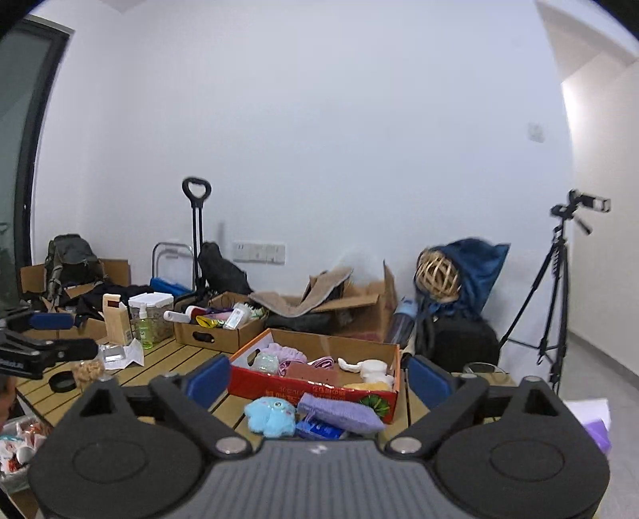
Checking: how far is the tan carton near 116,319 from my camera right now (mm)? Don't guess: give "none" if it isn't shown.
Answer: 685 millimetres
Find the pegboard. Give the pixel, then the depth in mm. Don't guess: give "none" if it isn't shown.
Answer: none
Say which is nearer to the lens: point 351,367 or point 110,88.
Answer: point 351,367
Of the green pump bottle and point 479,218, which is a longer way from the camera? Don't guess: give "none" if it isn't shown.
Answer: point 479,218
